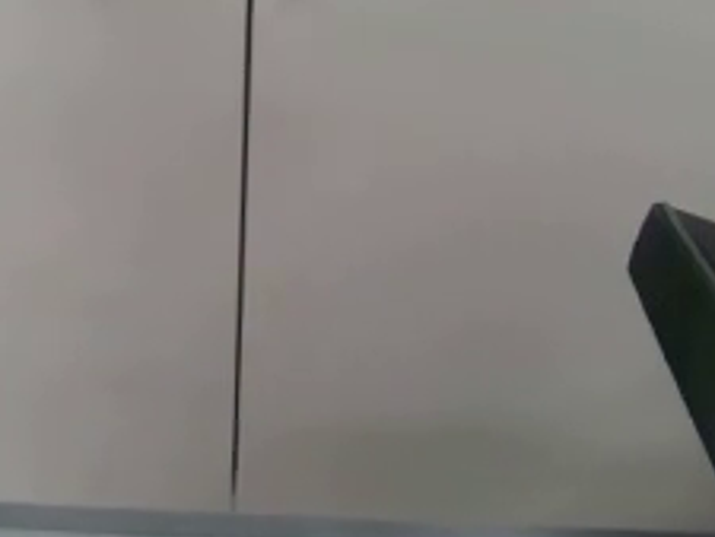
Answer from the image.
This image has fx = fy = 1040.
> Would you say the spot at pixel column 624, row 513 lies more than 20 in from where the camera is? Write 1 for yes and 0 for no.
1
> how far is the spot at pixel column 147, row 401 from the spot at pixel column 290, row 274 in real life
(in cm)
It comes to 14.6 cm.
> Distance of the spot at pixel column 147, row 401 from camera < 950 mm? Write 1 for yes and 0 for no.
1
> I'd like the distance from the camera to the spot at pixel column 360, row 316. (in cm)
I'd say 62.0 cm.
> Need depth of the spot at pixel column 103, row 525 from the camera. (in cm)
The camera is 85.8 cm from the spot at pixel column 103, row 525.
